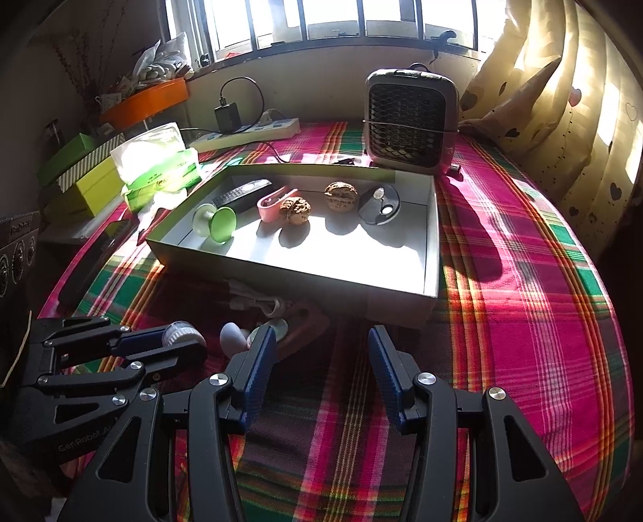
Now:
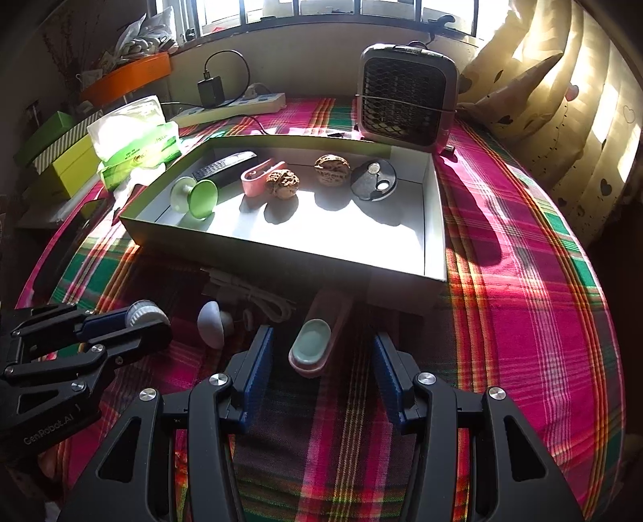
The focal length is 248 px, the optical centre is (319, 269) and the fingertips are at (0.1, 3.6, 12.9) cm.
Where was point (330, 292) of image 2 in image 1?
[335, 309]
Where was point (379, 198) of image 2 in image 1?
[384, 222]
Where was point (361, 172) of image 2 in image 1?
[368, 197]
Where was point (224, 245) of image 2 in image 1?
[242, 268]
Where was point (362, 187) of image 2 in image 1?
[368, 212]
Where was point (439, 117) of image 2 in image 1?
[442, 139]
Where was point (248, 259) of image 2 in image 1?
[263, 281]
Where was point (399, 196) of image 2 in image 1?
[403, 219]
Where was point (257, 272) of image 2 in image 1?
[271, 292]
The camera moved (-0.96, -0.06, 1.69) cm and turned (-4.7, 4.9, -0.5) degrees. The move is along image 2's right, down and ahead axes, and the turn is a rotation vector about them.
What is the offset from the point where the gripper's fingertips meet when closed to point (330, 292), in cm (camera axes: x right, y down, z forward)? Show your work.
Match in image 1: (335, 309)
Lens distortion: small
Without the rotation = (335, 309) rotated by (4.7, -4.9, 0.5) degrees = (313, 288)
Shift in x = 313 - 330 = -17 px
Pixels from centre = 313 - 319 = -6 px
Depth = (focal length × move right - pixels from centre × move ahead) / shift = (248 × (-0.96) - (-6) × 1.69) / (-17) = (-238.08 - (-10.14)) / (-17) = -227.94 / (-17) = 13.4 cm
Right of the camera = (x - centre x) × depth / focal length = (330 - 319) × 13.4 / 248 = 0.6 cm
Down from the camera = (y - centre y) × depth / focal length = (292 - 269) × 13.4 / 248 = 1.2 cm
Offset = (right, down, depth) - fingertips = (0.6, 1.2, 13.4) - (0.1, 3.6, 12.9) = (0.5, -2.4, 0.5) cm
If I closed now, would that point be between the fingertips? no
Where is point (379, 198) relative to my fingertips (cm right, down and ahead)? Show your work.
Match in image 1: (384, 222)
Lens distortion: small
Without the rotation = (384, 222) rotated by (4.7, -4.9, 0.5) degrees = (363, 202)
Shift in x = 363 - 379 = -16 px
Pixels from centre = 363 - 319 = 44 px
Depth = (focal length × move right - pixels from centre × move ahead) / shift = (248 × (-0.96) - 44 × 1.69) / (-16) = (-238.08 - 74.36) / (-16) = -312.44 / (-16) = 19.5 cm
Right of the camera ≈ 5.0 cm
Down from the camera ≈ -5.8 cm
Offset = (right, down, depth) - fingertips = (5.0, -5.8, 19.5) - (0.1, 3.6, 12.9) = (4.9, -9.4, 6.6) cm
If I closed now, would that point be between the fingertips? no
